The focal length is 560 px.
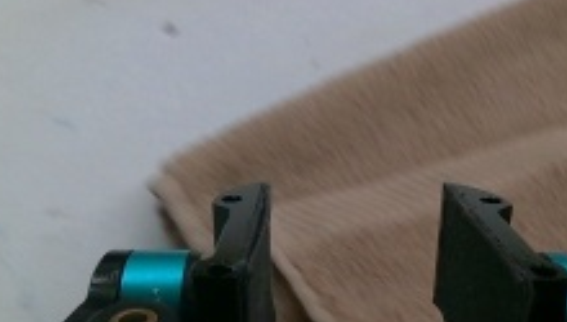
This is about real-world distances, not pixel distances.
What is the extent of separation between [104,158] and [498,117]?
149 mm

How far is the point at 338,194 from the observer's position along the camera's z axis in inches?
7.59

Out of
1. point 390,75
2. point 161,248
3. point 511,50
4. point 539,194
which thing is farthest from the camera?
point 511,50

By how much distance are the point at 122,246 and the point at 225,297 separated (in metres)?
0.103

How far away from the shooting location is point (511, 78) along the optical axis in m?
0.233

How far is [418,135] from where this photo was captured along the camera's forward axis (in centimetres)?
21.0

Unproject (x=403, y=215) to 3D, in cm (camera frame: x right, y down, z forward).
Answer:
(4.1, 1.9, 18.9)

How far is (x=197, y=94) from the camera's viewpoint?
20.7 cm

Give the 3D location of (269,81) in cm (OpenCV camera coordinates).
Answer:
(-0.5, -3.0, 21.5)

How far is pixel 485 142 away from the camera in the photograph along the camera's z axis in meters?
0.213

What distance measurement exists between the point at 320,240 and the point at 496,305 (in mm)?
100

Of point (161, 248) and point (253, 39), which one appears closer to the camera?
point (161, 248)

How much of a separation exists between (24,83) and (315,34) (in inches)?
4.38

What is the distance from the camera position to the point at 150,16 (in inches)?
8.91

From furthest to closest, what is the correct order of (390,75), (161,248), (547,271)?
(390,75), (161,248), (547,271)

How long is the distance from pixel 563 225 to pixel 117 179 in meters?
0.151

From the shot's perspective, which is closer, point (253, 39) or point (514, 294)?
point (514, 294)

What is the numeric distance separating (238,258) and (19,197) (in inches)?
4.84

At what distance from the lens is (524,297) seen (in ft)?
0.241

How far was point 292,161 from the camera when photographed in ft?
0.631

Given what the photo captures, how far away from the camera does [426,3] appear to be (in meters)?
0.254

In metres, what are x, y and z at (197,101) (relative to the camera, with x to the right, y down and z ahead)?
(-0.031, -0.021, 0.205)

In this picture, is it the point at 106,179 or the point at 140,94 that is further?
the point at 140,94
